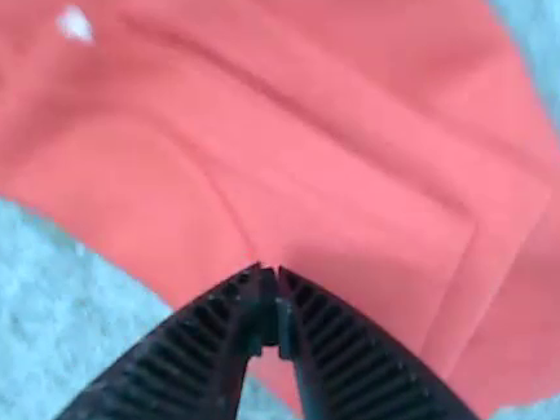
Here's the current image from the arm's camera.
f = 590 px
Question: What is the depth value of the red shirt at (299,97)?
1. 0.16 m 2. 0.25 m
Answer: 1

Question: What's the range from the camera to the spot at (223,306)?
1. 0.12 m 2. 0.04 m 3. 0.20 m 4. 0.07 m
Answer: 1

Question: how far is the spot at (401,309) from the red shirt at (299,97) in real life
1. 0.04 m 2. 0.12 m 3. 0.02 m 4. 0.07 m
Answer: 4

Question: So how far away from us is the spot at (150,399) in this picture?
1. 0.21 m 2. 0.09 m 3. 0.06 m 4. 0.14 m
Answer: 2

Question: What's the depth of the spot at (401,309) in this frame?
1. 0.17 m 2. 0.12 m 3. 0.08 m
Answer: 1

